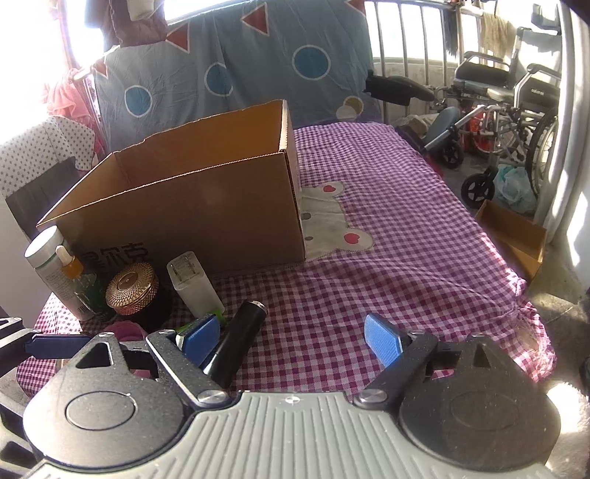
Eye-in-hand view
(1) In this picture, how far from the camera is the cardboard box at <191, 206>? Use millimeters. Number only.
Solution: 211
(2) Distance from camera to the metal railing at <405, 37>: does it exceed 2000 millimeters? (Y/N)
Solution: N
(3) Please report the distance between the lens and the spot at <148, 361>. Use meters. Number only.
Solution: 0.07
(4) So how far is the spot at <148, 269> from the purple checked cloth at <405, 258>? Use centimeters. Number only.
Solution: 24
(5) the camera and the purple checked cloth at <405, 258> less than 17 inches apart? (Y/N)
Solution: Y
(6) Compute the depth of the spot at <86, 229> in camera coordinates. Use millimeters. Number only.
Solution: 221
